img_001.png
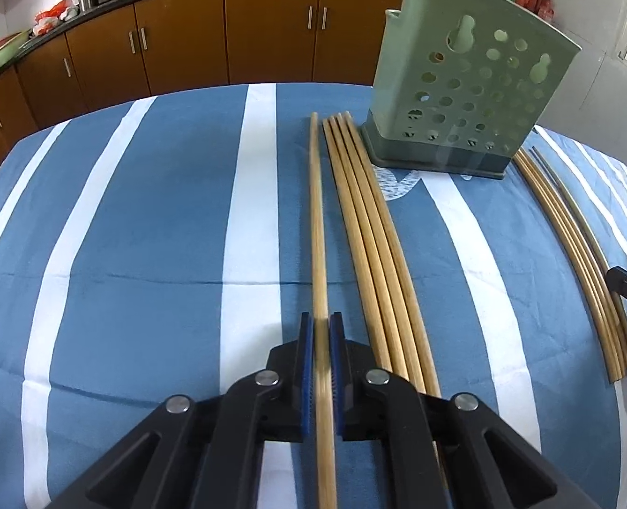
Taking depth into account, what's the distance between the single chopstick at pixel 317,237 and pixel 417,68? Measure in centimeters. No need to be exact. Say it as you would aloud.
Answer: Eleven centimetres.
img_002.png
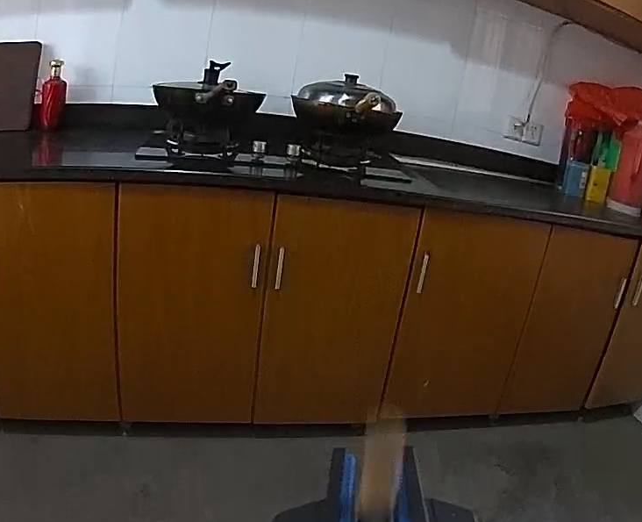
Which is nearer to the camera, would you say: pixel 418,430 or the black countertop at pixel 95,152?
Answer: The black countertop at pixel 95,152.
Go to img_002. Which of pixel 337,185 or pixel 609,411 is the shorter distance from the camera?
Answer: Pixel 337,185.
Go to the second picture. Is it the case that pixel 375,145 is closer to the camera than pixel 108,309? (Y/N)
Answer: N.
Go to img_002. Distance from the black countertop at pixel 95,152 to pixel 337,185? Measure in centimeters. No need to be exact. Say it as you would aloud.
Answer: Sixty-three centimetres.
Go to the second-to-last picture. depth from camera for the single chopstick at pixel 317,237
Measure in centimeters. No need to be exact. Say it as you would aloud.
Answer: Fifteen centimetres.
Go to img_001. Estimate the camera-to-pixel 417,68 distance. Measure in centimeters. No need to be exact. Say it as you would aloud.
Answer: Thirteen centimetres.
